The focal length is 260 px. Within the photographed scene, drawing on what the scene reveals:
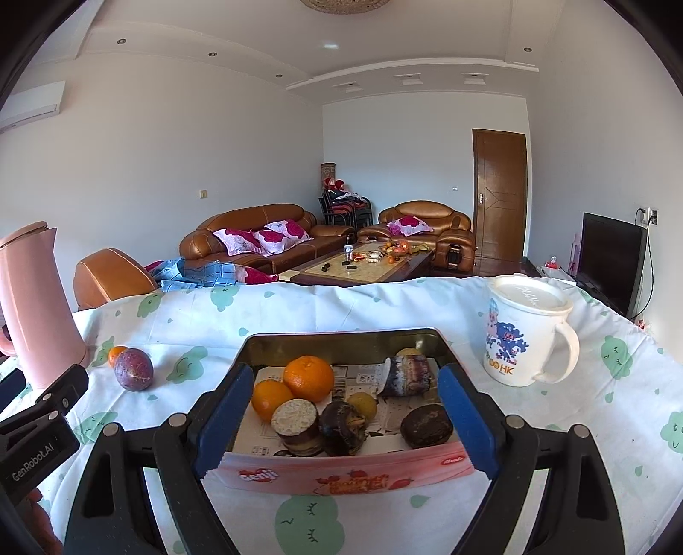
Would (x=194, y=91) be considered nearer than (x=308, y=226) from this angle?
Yes

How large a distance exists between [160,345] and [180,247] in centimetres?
254.5

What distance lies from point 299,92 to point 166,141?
2501 millimetres

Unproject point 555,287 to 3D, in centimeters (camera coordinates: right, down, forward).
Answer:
(23.8, -0.7, 22.6)

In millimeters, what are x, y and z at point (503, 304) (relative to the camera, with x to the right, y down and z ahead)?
(149, 9, 214)

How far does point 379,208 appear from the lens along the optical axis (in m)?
4.24

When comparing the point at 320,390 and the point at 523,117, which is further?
the point at 523,117

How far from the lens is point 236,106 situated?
249.6 cm

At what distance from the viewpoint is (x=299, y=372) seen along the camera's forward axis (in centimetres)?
22.3

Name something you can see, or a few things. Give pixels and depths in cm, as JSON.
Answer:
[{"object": "tin", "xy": [341, 341], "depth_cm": 26.7}, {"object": "mug", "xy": [525, 328], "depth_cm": 19.8}]

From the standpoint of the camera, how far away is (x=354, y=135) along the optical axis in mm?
3975

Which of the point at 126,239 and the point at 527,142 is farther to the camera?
the point at 527,142

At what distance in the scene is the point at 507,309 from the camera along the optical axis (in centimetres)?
21.0

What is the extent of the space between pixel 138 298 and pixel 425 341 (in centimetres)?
43.2

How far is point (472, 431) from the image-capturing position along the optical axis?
72 millimetres

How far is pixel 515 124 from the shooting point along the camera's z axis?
282.6cm

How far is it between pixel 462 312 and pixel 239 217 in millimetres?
2885

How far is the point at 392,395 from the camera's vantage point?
22.7 centimetres
